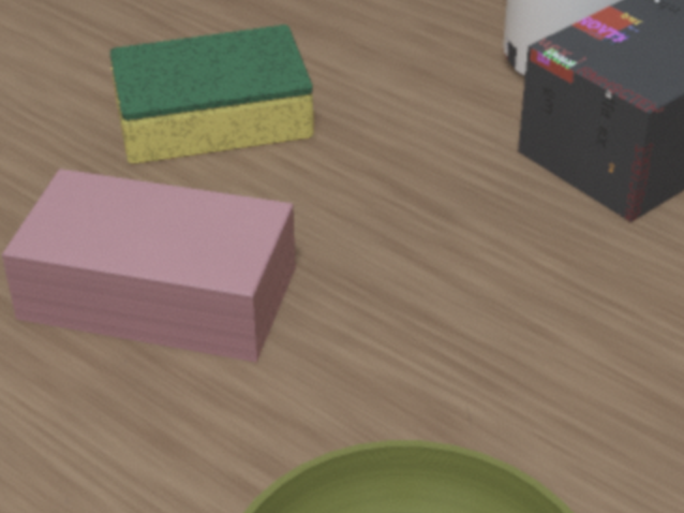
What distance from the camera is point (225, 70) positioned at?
0.69m

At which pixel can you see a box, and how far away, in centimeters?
[666, 87], 61.6 centimeters

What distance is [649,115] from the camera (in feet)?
1.98

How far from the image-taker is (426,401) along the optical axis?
1.827 ft

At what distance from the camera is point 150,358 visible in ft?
1.89

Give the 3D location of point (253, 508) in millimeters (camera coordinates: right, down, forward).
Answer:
(-31, 88, 467)

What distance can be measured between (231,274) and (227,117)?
14.2 centimetres

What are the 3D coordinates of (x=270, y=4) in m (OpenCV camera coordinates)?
(-0.043, -0.152, 0.802)

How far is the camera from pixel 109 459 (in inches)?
20.99

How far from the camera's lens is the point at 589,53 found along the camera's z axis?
638mm

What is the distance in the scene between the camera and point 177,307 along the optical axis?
56.3 cm

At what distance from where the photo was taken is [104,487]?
522 millimetres

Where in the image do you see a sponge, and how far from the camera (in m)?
(212, 92), 0.671 m
